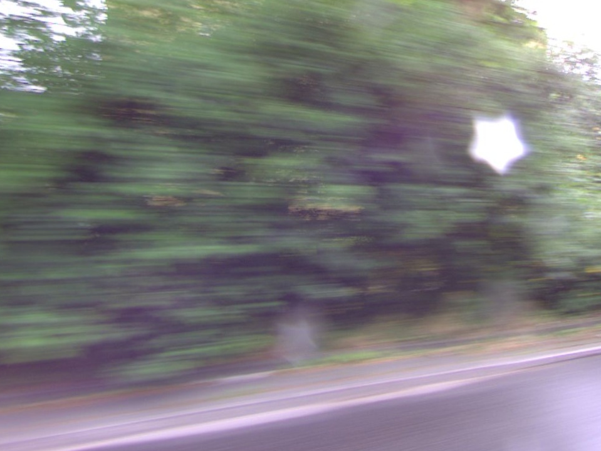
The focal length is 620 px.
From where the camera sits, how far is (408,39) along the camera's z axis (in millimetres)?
5321

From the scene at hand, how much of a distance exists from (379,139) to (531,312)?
10.7 ft

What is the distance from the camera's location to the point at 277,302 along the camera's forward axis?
5.76 metres

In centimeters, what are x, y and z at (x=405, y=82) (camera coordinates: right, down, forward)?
(84, -109, 482)

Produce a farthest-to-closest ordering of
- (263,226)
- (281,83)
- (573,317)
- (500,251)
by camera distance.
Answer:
(573,317)
(500,251)
(263,226)
(281,83)

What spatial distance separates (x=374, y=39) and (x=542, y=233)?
2960mm

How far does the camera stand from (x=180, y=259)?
435 cm

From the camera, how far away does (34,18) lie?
4.75 metres

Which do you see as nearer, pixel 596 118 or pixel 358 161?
pixel 358 161

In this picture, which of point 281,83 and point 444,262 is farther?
point 444,262

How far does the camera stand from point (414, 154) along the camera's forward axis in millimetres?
5464

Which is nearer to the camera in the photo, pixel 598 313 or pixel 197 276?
pixel 197 276

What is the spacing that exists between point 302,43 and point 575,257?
4.68 metres

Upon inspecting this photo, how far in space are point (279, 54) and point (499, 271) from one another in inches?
142

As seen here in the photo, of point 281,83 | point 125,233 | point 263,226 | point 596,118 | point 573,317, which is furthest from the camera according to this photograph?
point 596,118

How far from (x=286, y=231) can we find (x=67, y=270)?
159 cm

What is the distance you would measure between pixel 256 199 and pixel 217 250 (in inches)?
22.9

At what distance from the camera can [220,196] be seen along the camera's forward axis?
4353 mm

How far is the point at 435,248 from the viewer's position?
6.55 meters

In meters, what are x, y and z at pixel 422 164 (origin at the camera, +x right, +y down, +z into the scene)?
(1.08, -0.51, 5.38)

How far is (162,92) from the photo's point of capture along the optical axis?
13.7 feet

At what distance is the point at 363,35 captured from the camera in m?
4.78

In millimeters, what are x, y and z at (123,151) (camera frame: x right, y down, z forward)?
(-1178, -478, 4130)
